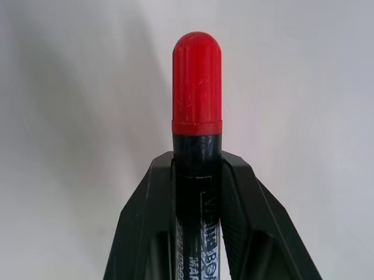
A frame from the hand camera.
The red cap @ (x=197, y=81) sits 7.4 centimeters from the camera.
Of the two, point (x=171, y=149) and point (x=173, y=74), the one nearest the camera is point (x=173, y=74).
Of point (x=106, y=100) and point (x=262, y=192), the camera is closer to point (x=262, y=192).
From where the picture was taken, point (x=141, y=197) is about 6.5 centimeters away.
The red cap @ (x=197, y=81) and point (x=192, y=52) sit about 0.9 centimeters from each other.
